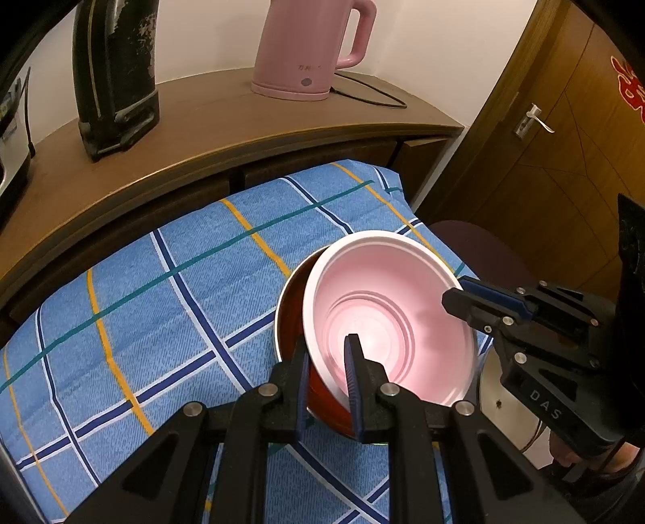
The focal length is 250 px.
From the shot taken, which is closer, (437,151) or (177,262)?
(177,262)

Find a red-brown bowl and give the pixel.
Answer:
[294, 315]

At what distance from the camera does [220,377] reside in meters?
0.150

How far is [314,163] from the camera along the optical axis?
0.321m

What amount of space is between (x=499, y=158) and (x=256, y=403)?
1.009m

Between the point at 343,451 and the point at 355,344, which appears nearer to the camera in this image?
the point at 355,344

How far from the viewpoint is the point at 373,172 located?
34.7cm

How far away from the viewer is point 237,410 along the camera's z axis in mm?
67

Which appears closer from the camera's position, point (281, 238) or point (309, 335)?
point (309, 335)

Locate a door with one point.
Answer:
(564, 121)

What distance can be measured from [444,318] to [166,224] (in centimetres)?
25.7

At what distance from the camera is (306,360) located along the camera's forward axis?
10.0 cm

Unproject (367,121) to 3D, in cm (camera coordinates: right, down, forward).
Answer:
(6.7, -24.5, 33.0)

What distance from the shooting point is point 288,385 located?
0.083 metres

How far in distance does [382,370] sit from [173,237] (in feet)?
0.668

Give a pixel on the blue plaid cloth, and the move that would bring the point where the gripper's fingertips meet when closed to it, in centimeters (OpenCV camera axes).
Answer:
[161, 290], offset (-13.0, -2.4, 3.6)

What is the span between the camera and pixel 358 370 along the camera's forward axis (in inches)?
3.62

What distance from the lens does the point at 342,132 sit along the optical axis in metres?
0.305

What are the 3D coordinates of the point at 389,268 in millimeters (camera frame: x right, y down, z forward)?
(45, -6, 165)

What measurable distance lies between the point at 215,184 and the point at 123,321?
0.563 ft
